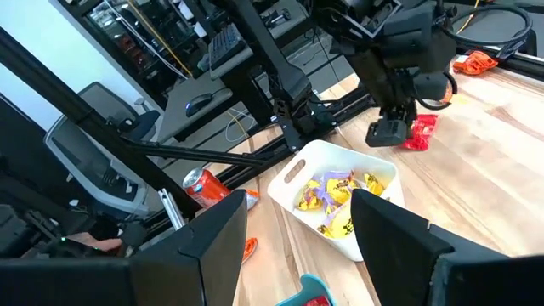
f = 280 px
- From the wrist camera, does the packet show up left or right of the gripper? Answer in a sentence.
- I'm going with right.
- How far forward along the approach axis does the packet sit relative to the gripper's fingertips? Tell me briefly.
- Looks like 37.0 centimetres.
